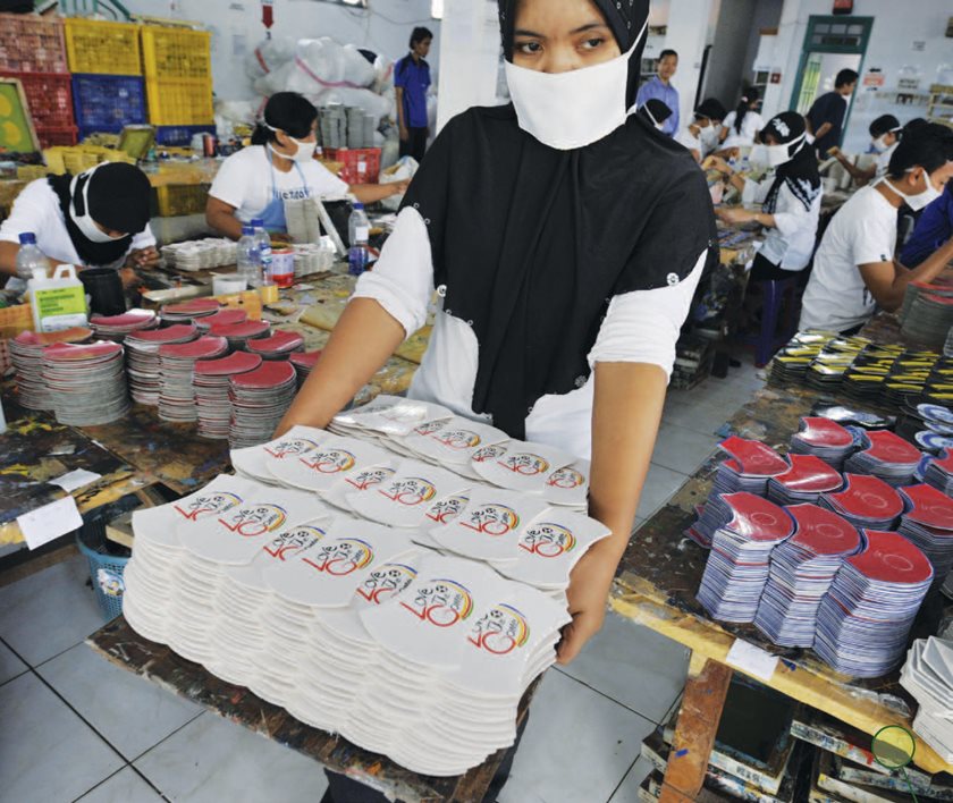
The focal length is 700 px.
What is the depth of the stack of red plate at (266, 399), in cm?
187.2
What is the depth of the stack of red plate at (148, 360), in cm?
202.5
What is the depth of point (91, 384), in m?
1.925
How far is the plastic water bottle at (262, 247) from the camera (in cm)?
312.3
